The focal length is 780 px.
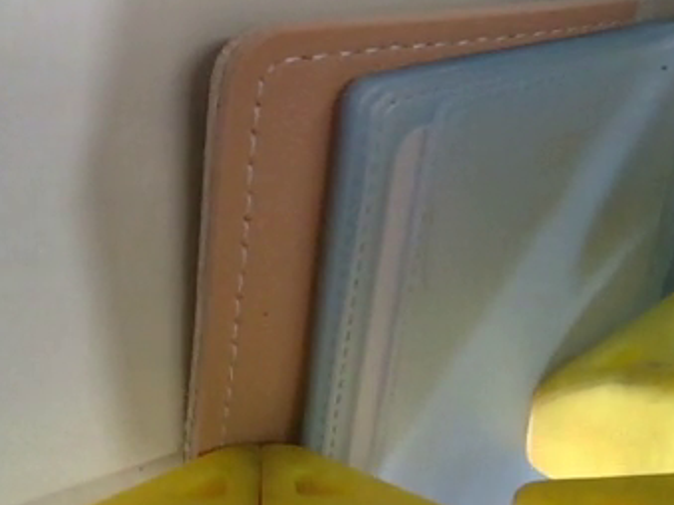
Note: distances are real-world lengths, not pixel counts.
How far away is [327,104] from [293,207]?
1.1cm

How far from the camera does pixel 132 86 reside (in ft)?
0.210

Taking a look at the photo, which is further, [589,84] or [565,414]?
[565,414]

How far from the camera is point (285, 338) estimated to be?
0.275 feet

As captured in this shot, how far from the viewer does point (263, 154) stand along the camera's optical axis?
0.234 feet

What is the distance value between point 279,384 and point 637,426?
0.185ft

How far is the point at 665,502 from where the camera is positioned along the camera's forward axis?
91mm

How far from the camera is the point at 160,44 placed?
0.210 ft

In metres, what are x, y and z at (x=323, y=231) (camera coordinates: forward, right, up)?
(0.081, -0.002, 0.002)

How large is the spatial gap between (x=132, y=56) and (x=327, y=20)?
2.0cm

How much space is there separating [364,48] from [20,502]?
56 millimetres

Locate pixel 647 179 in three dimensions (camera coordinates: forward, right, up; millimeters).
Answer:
(116, 44, 11)

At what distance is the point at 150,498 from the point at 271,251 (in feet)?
0.090

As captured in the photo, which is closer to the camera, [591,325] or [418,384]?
[418,384]

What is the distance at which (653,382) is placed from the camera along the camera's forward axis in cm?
11.2

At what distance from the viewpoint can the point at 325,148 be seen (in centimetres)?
7.6

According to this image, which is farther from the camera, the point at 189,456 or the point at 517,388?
the point at 517,388

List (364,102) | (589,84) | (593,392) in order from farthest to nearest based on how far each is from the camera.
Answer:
(593,392) → (589,84) → (364,102)

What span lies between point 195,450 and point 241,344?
0.57 inches

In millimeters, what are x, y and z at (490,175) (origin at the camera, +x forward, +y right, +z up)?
(90, 17, 9)

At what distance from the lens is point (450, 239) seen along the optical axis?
90 millimetres

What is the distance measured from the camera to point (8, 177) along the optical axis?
6.1 cm

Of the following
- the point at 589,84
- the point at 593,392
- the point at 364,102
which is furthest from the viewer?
the point at 593,392
